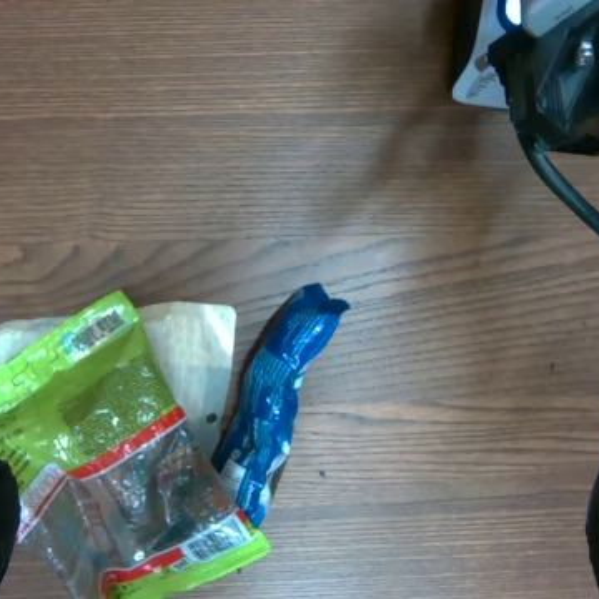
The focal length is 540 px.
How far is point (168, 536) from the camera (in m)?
0.322
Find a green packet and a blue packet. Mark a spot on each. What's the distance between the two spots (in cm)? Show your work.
Green packet: at (135, 524), depth ≈ 31.8 cm
Blue packet: at (253, 448), depth ≈ 34.6 cm
Difference in the image plane ≈ 7.8 cm
Depth difference = 34.6 - 31.8 = 2.8 cm
Distance = √(difference in the image plane² + depth difference²) = √(7.8² + 2.8²) = 8.3 cm
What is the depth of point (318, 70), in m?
0.392
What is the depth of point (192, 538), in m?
0.323
